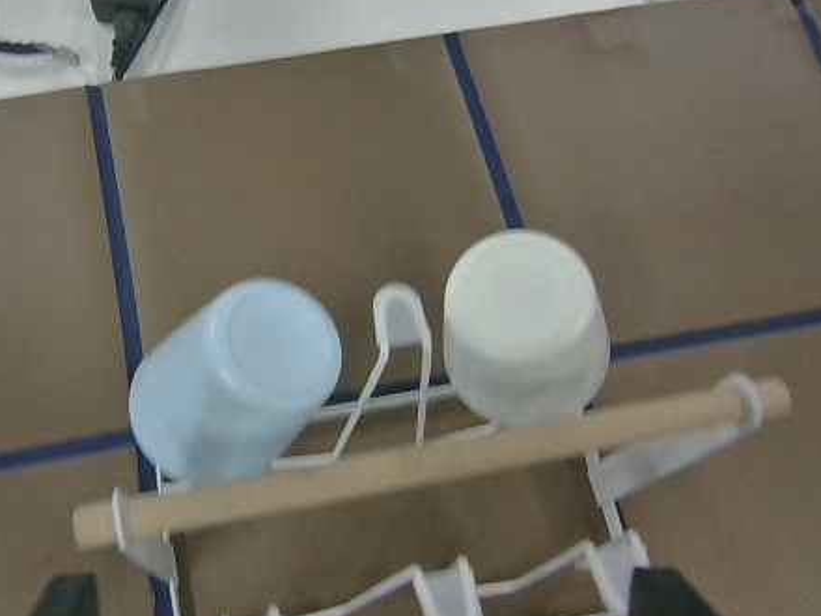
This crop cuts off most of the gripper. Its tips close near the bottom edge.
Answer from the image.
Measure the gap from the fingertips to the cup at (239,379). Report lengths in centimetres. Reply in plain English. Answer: The gap between the jaw tips and the cup at (239,379) is about 16.4cm.
